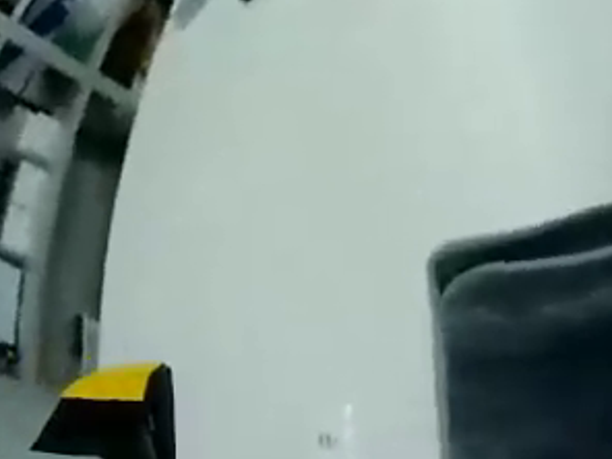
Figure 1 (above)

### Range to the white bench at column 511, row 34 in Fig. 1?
0.352 meters

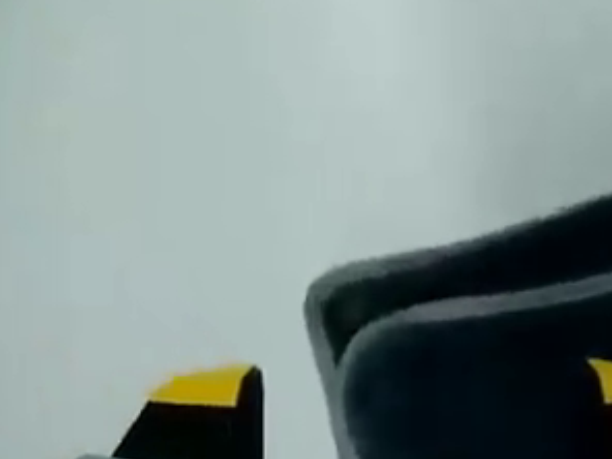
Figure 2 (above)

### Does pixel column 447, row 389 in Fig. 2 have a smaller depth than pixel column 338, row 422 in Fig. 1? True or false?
True

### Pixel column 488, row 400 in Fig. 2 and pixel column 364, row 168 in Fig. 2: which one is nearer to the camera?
Pixel column 488, row 400 in Fig. 2

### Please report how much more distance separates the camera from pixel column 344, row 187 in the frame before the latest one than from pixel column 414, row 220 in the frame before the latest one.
0.069 meters

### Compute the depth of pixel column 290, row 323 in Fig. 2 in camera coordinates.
0.197 meters

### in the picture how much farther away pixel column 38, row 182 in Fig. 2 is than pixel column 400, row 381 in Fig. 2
0.161 meters

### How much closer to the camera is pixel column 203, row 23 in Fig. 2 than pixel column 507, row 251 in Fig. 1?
0.041 meters

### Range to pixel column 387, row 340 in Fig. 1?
0.364 meters

